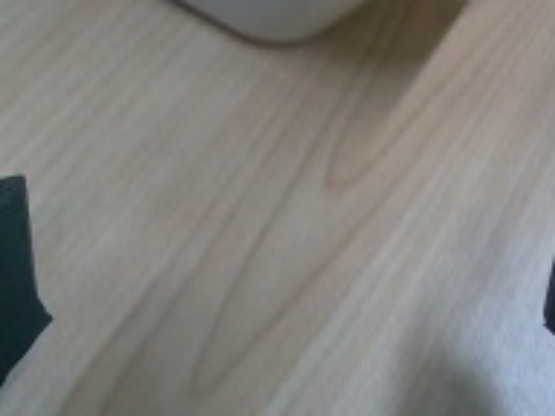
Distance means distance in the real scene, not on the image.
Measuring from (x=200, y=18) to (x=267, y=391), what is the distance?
9.2 centimetres

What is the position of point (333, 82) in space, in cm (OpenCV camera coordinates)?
(1.3, -2.9, 14.7)

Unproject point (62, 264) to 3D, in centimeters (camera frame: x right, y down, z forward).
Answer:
(-4.3, 1.1, 12.1)

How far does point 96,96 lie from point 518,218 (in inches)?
3.77

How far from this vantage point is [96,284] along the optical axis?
119 mm

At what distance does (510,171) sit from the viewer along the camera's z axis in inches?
5.45

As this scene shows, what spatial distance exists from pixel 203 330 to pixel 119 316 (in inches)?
0.63

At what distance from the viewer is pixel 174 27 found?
15.3 centimetres

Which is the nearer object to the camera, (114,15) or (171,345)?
(171,345)

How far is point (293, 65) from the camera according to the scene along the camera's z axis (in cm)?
14.9

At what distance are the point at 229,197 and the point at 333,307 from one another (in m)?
0.031

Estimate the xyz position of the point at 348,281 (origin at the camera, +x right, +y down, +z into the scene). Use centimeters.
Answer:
(1.3, 1.4, 12.4)

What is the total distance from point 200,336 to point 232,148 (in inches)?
1.67

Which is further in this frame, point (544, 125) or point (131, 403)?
point (544, 125)

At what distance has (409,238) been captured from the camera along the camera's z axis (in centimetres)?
12.9

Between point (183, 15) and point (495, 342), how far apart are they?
10.4 centimetres

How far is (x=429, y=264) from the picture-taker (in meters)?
0.127

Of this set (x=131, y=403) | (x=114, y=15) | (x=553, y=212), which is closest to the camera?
(x=131, y=403)

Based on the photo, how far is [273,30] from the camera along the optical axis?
145mm

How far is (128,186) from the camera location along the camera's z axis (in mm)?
130

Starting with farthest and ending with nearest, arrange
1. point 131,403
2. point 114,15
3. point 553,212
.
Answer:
point 114,15, point 553,212, point 131,403

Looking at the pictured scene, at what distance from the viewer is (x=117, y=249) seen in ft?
0.404

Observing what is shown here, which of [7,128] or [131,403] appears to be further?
[7,128]
